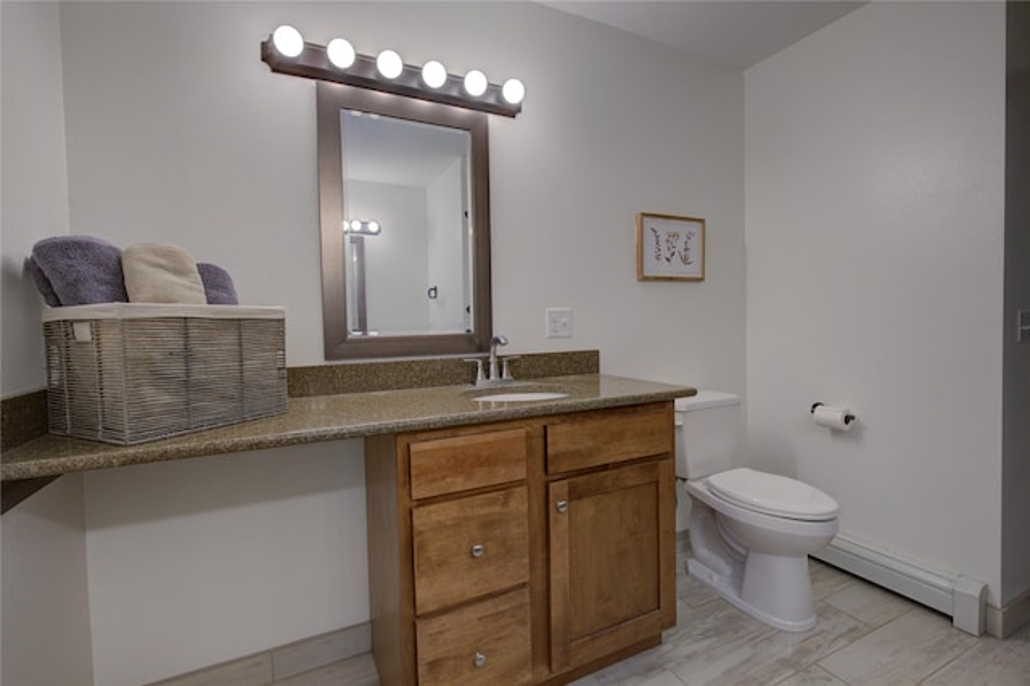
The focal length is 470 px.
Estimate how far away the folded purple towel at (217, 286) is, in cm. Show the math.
Endpoints: (196, 263), (238, 304)
Real span ≈ 14.5 cm
Span in pixels = sqrt((238 - 196)^2 + (304 - 263)^2) = 59 px
Distance from the camera = focal length * real span / span in pixels = 470 * 14.5 / 59 = 115.5 cm
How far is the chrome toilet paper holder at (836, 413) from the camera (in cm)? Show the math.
Endpoints: (809, 410), (856, 421)
Real span ≈ 19.5 cm
Span in pixels = sqrt((856 - 809)^2 + (421 - 410)^2) = 48 px
Distance from the camera = focal length * real span / span in pixels = 470 * 19.5 / 48 = 190.9 cm
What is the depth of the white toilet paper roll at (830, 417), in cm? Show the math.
Endpoints: (810, 412), (856, 422)
Real span ≈ 19.4 cm
Span in pixels = sqrt((856 - 810)^2 + (422 - 412)^2) = 47 px
Distance from the camera = focal length * real span / span in pixels = 470 * 19.4 / 47 = 194.0 cm
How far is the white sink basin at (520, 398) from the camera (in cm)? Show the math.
Endpoints: (472, 399), (568, 395)
Real span ≈ 31.5 cm
Span in pixels = sqrt((568 - 472)^2 + (399 - 395)^2) = 96 px
Distance from the camera = focal length * real span / span in pixels = 470 * 31.5 / 96 = 154.2 cm
